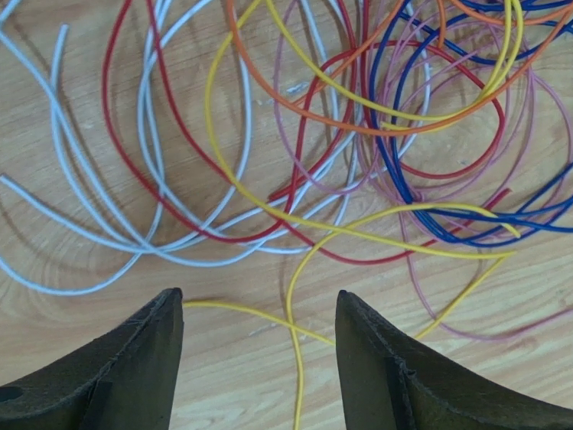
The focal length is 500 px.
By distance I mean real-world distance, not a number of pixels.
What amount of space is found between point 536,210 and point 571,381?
108 millimetres

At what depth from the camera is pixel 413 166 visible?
21.1 centimetres

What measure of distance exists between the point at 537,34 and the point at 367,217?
98 mm

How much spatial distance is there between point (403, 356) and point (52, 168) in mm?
145

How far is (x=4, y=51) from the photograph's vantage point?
166 mm

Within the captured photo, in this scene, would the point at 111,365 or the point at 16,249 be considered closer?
the point at 111,365

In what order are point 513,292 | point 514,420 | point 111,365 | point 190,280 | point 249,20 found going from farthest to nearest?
point 513,292, point 190,280, point 249,20, point 111,365, point 514,420

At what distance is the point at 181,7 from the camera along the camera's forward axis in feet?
0.57

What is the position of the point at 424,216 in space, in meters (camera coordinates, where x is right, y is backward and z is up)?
(0.059, -0.216, -0.001)

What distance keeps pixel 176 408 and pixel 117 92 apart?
5.50 inches

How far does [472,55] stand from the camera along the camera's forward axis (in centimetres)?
19.7

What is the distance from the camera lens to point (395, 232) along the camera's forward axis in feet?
0.72

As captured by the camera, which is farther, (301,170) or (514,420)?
(301,170)

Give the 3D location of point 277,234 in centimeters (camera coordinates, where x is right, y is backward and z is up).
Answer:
(-0.4, -20.5, -0.8)

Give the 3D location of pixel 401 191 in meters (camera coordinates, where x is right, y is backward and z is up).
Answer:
(0.047, -0.207, 0.009)

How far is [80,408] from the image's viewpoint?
0.07 m

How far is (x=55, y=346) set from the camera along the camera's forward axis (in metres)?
0.20

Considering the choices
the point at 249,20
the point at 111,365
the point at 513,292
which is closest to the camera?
the point at 111,365

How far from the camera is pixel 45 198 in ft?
0.60

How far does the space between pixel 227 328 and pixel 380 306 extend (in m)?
0.07

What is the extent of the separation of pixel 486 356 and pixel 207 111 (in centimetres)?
18.1

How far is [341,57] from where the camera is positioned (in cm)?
18.8
